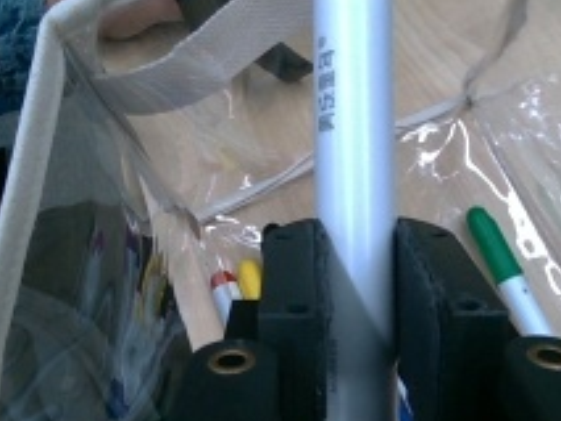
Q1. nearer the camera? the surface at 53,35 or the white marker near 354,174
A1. I'd say the white marker near 354,174.

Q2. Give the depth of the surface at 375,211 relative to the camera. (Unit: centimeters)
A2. 11.1 cm.

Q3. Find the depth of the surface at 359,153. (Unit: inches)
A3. It's 4.5 in away.

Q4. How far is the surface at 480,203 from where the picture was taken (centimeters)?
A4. It's roughly 34.2 cm from the lens.

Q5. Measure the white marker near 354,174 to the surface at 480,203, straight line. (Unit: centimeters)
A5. Roughly 25.2 cm in a straight line.

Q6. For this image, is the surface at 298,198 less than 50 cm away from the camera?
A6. Yes.

